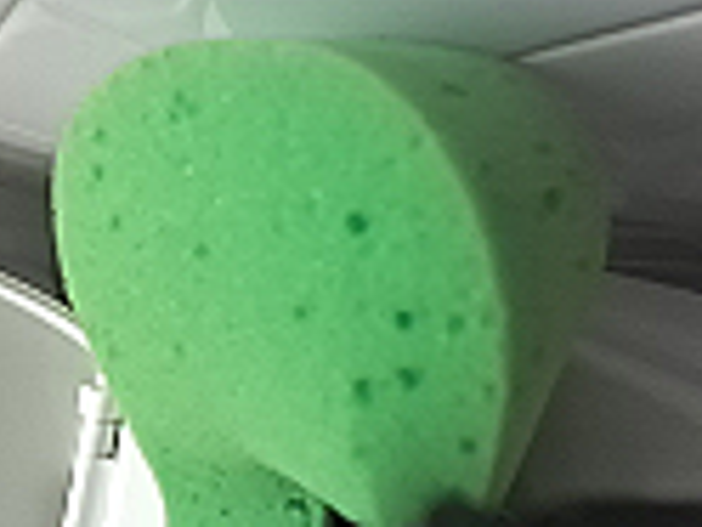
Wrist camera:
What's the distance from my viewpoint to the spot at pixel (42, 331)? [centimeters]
29.8 centimetres
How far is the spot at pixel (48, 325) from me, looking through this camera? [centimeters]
30.0 centimetres
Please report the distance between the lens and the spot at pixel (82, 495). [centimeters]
28.8 centimetres
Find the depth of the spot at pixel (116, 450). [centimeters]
29.1 centimetres
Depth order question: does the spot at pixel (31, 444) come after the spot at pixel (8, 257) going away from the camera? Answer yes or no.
no
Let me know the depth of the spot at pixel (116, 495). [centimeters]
28.4 centimetres
